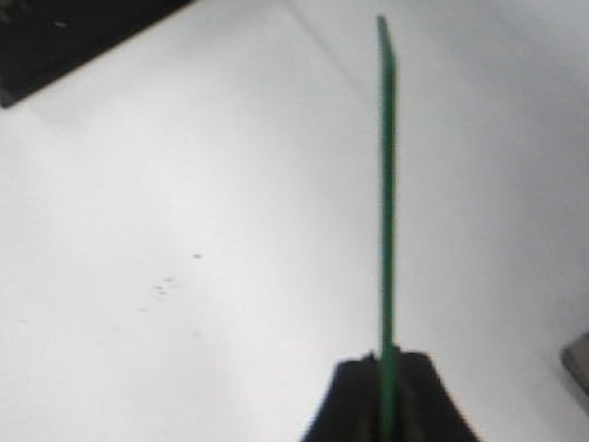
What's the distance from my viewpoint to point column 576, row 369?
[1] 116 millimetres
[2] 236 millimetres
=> 2
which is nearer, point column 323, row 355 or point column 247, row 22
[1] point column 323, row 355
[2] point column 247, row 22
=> 1
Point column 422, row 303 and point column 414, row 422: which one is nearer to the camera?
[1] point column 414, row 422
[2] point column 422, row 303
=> 1
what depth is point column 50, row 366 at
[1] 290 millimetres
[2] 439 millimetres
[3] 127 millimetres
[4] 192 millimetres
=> 1
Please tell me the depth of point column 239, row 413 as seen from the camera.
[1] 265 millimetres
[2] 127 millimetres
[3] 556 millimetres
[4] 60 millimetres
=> 1
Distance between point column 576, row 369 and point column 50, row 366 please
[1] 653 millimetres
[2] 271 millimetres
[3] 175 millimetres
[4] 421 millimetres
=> 3
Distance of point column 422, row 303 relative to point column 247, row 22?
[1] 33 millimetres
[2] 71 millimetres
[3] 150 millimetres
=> 3
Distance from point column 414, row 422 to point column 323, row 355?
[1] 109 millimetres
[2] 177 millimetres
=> 2
